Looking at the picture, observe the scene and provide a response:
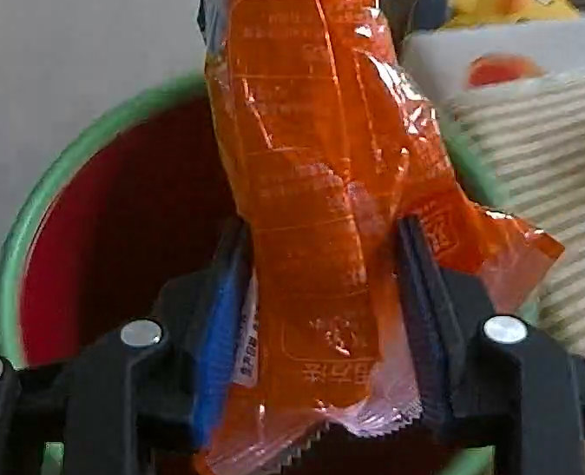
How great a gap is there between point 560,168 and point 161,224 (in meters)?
0.253

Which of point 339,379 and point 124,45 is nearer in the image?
point 339,379

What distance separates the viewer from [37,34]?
0.392m

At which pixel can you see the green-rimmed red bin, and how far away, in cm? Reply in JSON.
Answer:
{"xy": [17, 247], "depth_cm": 22.7}

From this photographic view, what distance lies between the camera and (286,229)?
112 mm

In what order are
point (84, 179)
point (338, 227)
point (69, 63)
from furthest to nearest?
point (69, 63) → point (84, 179) → point (338, 227)

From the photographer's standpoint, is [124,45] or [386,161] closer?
[386,161]

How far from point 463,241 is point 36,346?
19.5 centimetres

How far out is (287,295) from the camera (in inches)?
4.49

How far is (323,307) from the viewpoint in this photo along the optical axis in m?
0.114

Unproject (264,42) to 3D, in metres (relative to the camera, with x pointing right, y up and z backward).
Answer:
(-0.006, 0.041, -0.109)

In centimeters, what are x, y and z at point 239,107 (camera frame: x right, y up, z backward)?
(-1.1, 2.7, -11.1)

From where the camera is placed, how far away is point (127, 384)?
0.073 meters

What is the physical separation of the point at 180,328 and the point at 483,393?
4.8 cm

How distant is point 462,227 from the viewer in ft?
0.398

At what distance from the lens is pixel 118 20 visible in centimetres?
44.6

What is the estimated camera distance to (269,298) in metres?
0.115

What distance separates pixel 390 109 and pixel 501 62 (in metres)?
0.262

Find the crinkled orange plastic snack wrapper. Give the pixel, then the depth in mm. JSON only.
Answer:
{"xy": [321, 178], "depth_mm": 110}
